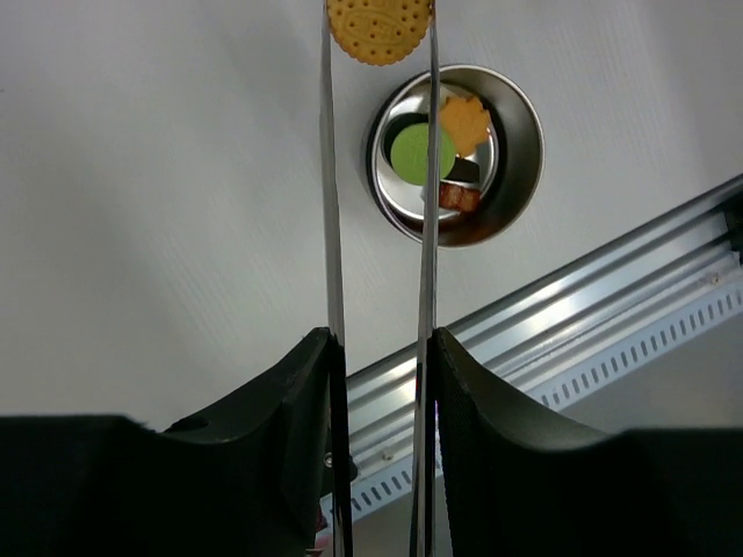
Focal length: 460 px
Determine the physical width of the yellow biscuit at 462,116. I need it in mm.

30

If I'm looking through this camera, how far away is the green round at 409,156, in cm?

32.0

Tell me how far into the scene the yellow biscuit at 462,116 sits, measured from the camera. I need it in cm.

31.1

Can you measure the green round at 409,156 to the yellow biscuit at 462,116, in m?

0.045

